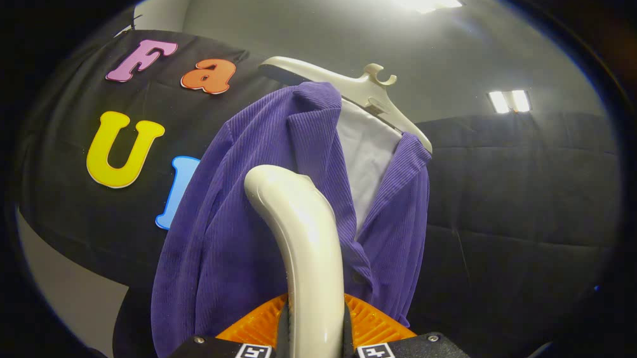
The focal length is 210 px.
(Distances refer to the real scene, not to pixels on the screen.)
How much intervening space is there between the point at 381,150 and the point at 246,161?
20.2 cm

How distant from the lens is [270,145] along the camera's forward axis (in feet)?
0.680

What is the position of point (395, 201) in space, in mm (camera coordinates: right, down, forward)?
(105, 33, 270)

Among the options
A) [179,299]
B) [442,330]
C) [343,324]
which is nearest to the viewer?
[343,324]

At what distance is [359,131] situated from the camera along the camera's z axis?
295 mm

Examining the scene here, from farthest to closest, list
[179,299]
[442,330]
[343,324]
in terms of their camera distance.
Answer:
1. [442,330]
2. [179,299]
3. [343,324]

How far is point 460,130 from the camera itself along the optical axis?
2.425 ft

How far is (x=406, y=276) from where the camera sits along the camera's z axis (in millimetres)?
267

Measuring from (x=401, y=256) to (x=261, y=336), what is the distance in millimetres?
240

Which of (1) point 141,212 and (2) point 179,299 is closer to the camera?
(2) point 179,299

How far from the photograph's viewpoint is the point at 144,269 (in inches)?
18.72

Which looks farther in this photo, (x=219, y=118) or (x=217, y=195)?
(x=219, y=118)

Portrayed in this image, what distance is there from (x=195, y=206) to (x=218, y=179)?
0.129 feet

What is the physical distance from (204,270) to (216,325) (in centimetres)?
7.9

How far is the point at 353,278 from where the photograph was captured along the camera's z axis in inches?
8.72

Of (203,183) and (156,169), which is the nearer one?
(203,183)

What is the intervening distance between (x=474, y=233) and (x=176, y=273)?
2.668ft

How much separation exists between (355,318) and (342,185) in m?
0.162

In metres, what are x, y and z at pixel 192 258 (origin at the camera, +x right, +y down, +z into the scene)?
(-0.124, 0.085, 0.163)

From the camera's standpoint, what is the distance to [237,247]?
0.179 m

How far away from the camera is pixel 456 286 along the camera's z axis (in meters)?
0.517

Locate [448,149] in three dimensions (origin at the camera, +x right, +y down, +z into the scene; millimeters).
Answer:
(555, -164, 770)

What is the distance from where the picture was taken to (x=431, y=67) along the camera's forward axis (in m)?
1.509
